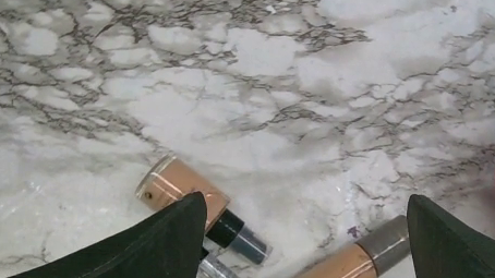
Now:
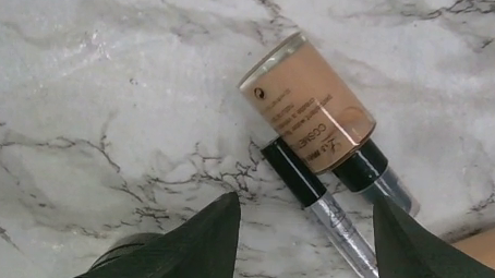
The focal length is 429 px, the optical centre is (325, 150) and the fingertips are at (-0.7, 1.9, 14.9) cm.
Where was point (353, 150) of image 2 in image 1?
[216, 219]
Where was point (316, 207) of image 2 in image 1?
[203, 265]
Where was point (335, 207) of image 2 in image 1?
[218, 264]
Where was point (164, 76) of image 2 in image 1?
[84, 200]
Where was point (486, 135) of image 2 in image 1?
[316, 195]
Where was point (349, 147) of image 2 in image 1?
[212, 218]
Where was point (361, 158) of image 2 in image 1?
[221, 223]
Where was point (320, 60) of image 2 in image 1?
[185, 168]
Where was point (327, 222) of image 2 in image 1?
[213, 275]
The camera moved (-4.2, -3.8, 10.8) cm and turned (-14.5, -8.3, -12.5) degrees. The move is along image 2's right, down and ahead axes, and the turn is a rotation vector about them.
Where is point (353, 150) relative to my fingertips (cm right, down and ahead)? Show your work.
Same point in image 1: (216, 219)
Lens distortion: small
With the camera's turn undone = (216, 219) rotated by (14.5, 8.3, 12.5) degrees = (280, 92)
Shift in x = 280 − 353 = -73 px
Pixels from centre = 280 − 325 = -45 px
Depth = (focal length × move right − pixels from centre × move ahead) ÷ shift = (429 × (-4.2) − (-45) × 10.8) ÷ (-73) = (-1801.8 − (-486)) ÷ (-73) = -1315.8 ÷ (-73) = 18.0 cm
Right of the camera = (x − centre x) × depth ÷ focal length = (353 − 325) × 18.0 ÷ 429 = 1.2 cm
Down from the camera = (y − centre y) × depth ÷ focal length = (150 − 150) × 18.0 ÷ 429 = 0.0 cm
From the fingertips = (right, down, depth) − fingertips = (1.2, 0.0, 18.0) − (-0.7, 1.9, 14.9) = (1.9, -1.9, 3.1) cm
Between the fingers? no
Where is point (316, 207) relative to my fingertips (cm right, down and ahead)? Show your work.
Same point in image 1: (203, 265)
Lens distortion: small
With the camera's turn undone = (203, 265) rotated by (14.5, 8.3, 12.5) degrees = (261, 132)
Shift in y = 132 − 207 = -75 px
Pixels from centre = 132 − 150 = -18 px
Depth = (focal length × move down − pixels from centre × move ahead) ÷ shift = (429 × (-3.8) − (-18) × 10.8) ÷ (-75) = (-1630.2 − (-194.4)) ÷ (-75) = -1435.8 ÷ (-75) = 19.1 cm
Right of the camera = (x − centre x) × depth ÷ focal length = (316 − 325) × 19.1 ÷ 429 = -0.4 cm
Down from the camera = (y − centre y) × depth ÷ focal length = (207 − 150) × 19.1 ÷ 429 = 2.5 cm
From the fingertips = (right, down, depth) − fingertips = (-0.4, 2.5, 19.1) − (-0.7, 1.9, 14.9) = (0.3, 0.6, 4.2) cm
Between the fingers? no
